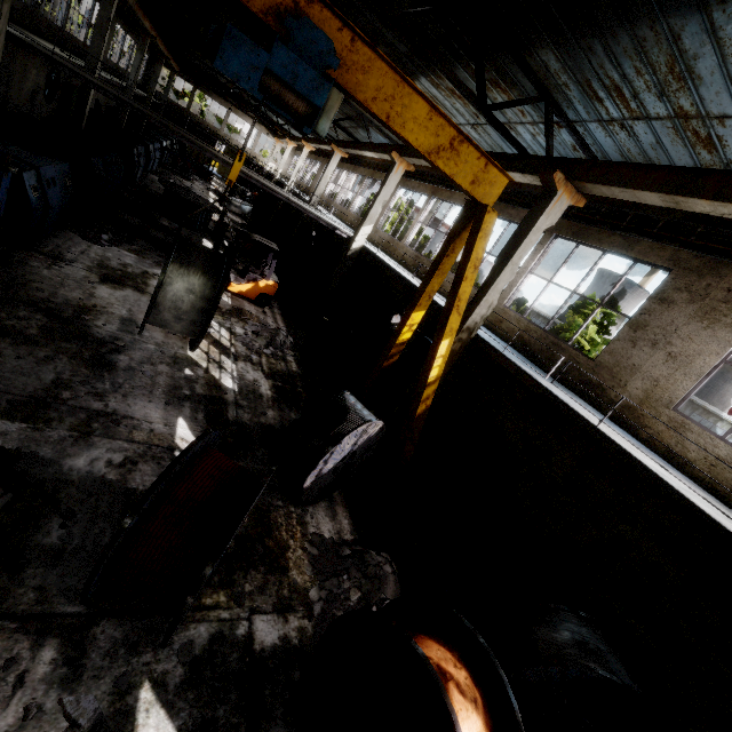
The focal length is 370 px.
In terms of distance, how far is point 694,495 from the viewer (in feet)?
18.6

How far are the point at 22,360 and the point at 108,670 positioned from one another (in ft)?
17.2

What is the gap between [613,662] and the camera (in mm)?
4520

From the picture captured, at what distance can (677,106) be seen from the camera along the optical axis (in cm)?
683

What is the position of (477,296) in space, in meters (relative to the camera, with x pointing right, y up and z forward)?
(2.72, 1.69, 8.94)

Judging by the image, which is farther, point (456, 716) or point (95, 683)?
point (95, 683)

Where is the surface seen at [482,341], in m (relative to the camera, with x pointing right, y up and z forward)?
(2.94, 0.62, 9.28)

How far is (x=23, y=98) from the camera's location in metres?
19.2

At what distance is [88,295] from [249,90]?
678 centimetres

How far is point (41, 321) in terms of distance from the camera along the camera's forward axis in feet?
24.0

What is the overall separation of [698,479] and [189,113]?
54.9 m

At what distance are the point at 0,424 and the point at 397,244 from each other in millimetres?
17266

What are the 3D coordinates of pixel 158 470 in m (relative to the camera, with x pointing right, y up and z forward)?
(-3.33, -1.68, 5.86)

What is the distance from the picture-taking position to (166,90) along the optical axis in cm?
4047

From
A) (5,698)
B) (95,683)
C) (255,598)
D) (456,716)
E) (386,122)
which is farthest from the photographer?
(386,122)

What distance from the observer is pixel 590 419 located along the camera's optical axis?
6.83 m

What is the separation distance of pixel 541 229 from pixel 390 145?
35.1 ft

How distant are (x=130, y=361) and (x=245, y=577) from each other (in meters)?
5.16

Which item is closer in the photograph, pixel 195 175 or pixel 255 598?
pixel 255 598

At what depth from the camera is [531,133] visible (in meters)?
11.0

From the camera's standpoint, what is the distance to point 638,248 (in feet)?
30.2

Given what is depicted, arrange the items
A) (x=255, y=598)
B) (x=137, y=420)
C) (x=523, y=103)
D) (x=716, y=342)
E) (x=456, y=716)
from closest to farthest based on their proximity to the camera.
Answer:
(x=456, y=716), (x=255, y=598), (x=137, y=420), (x=716, y=342), (x=523, y=103)

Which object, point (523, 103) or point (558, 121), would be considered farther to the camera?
point (558, 121)
